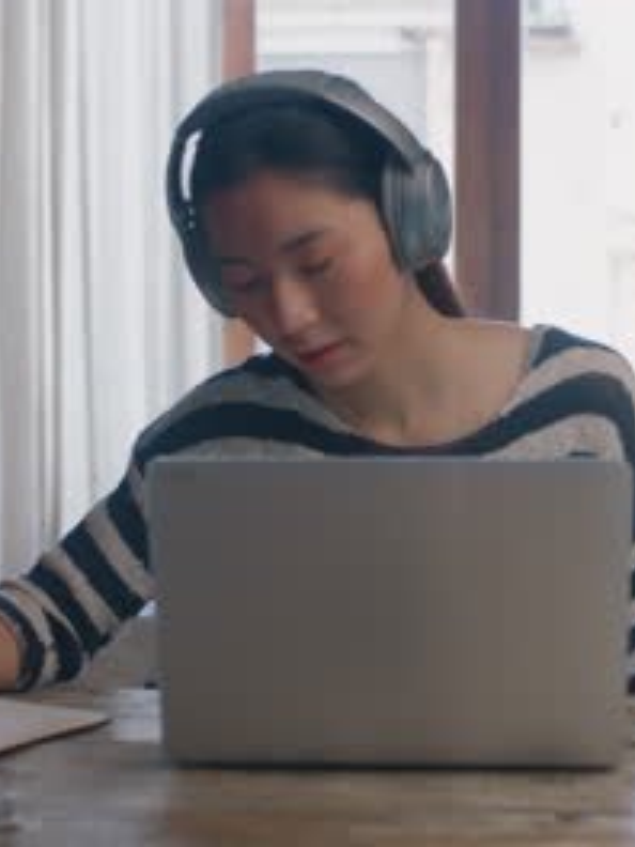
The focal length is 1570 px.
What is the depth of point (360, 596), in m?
0.986
